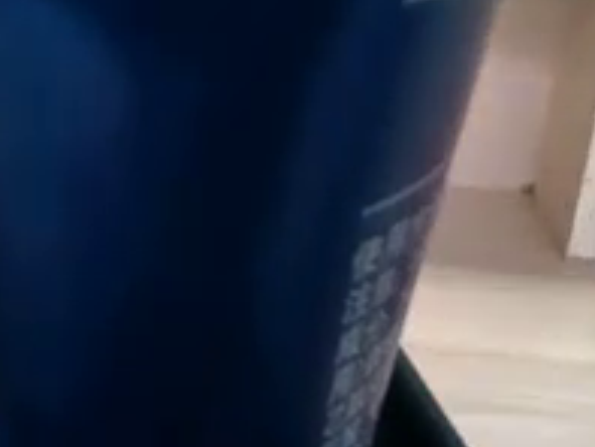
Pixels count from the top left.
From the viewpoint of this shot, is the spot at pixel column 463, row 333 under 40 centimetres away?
no
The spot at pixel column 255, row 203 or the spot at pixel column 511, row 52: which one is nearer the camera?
the spot at pixel column 255, row 203
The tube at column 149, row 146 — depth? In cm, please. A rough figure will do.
about 5 centimetres
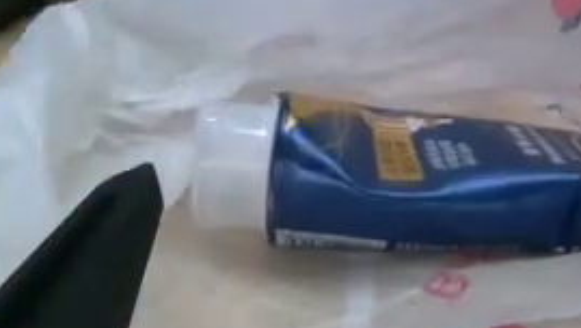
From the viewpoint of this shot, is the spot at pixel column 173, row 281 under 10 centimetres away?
no
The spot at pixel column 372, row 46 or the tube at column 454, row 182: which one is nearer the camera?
the tube at column 454, row 182
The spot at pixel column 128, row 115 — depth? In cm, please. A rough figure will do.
about 29 centimetres
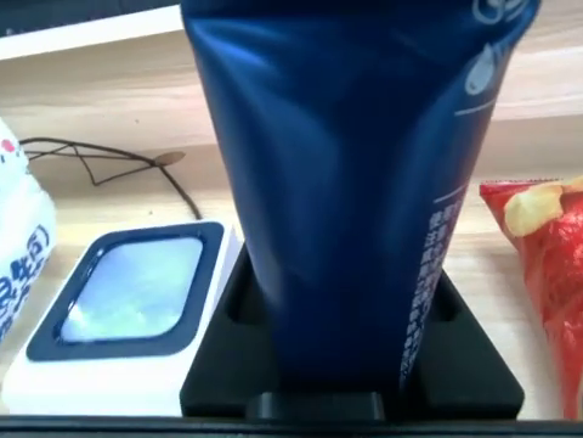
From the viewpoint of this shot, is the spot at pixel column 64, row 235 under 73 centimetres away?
yes
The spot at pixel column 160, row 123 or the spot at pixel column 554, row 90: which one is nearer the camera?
the spot at pixel column 554, row 90
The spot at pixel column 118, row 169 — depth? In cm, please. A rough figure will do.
about 53 centimetres
